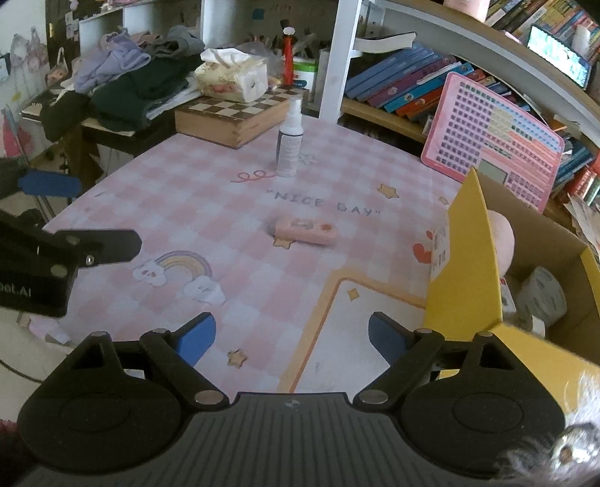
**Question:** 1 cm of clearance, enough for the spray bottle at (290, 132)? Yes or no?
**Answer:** No

